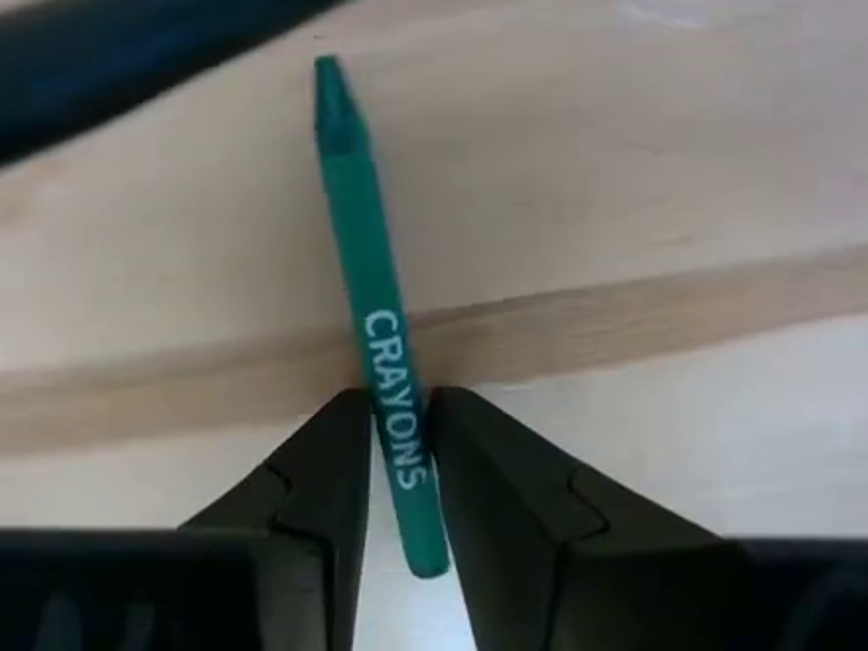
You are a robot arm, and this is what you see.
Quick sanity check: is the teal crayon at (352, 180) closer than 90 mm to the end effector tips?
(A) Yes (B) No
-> (A) Yes
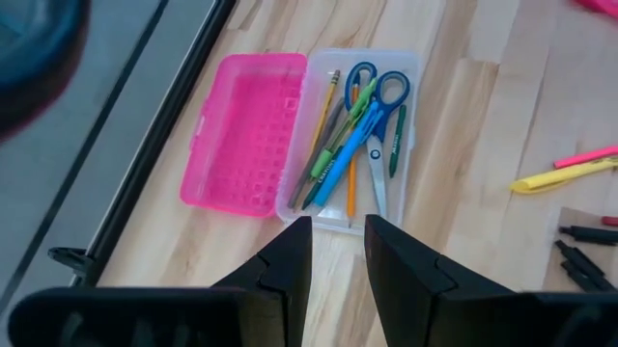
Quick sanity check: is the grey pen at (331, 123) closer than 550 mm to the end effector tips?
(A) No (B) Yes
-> (B) Yes
